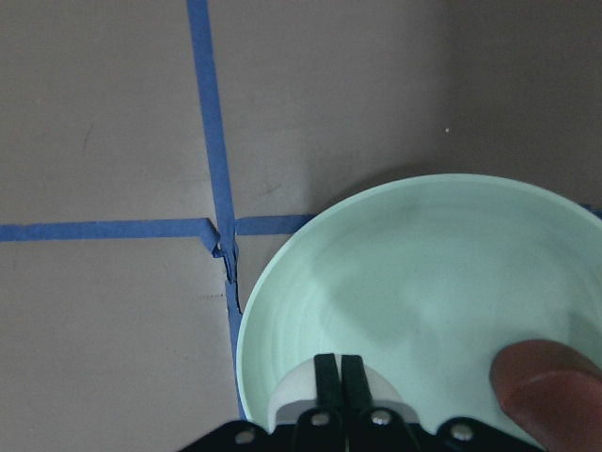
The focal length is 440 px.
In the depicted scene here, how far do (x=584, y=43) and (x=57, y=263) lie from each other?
287 mm

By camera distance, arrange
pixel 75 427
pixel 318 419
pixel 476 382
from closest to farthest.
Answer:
pixel 318 419
pixel 476 382
pixel 75 427

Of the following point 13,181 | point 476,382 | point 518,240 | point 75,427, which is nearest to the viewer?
point 518,240

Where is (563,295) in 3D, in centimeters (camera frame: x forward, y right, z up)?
(20.5, 12.2, -3.2)

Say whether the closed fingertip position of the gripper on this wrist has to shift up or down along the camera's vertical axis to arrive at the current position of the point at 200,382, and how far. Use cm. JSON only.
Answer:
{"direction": "down", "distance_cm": 3.4}

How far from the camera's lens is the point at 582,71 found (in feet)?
0.618

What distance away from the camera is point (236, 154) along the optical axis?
8.66 inches

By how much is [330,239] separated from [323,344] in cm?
6.0

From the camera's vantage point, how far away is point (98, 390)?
269mm

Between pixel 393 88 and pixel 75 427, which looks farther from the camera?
pixel 75 427

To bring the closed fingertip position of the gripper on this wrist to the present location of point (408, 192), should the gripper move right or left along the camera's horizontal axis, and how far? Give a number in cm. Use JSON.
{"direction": "right", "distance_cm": 3.2}

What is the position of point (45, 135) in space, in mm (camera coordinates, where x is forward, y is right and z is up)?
(232, -138, 49)

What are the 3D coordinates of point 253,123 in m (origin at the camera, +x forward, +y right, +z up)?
(0.215, -0.025, 0.051)

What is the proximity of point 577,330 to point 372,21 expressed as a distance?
17.5 cm

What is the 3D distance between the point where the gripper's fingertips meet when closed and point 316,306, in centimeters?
6.3

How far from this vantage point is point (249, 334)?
0.212m

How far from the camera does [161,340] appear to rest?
25.3 centimetres

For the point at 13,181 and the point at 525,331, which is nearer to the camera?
the point at 525,331

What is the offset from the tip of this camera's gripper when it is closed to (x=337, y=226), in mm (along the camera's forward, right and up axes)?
(38, 3, 58)

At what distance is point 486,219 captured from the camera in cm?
19.4

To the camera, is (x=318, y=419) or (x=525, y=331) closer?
(x=318, y=419)

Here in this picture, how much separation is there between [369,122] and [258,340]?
0.390ft

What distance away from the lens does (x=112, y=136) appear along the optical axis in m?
0.227

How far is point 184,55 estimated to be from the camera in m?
0.212

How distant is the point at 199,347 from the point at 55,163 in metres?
0.128

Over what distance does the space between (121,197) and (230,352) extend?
0.345ft

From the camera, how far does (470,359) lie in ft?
0.720
